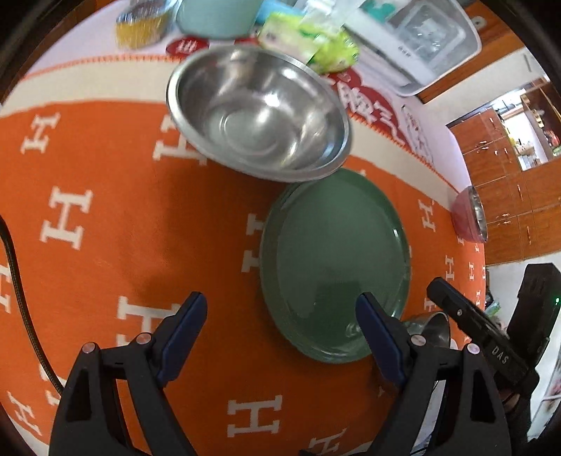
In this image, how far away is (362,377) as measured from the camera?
18.1cm

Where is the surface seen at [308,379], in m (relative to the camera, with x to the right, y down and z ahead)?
(0.026, 0.124, 0.158)

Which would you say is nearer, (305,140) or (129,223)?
(129,223)

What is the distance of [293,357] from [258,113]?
0.222 m

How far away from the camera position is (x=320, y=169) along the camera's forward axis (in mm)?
140

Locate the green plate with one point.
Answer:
(335,260)

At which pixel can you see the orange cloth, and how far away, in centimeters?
[105,218], 11.8 centimeters

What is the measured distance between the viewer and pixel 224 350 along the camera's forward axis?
138mm

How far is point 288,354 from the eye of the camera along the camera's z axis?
15.6cm

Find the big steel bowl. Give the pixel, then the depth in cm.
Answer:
(258, 112), 18.4 cm

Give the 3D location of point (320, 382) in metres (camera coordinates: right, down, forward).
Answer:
(0.037, 0.131, 0.162)

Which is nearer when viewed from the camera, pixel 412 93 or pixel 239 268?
pixel 239 268

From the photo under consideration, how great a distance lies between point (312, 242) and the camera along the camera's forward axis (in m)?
0.174

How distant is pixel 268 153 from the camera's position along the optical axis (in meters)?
0.181

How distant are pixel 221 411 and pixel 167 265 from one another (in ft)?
0.399

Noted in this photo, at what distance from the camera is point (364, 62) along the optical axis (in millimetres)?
291

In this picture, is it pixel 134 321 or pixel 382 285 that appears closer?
pixel 134 321

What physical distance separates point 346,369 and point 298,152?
0.210 m

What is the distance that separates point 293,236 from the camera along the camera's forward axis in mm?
165

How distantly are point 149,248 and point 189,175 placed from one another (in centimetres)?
6.3
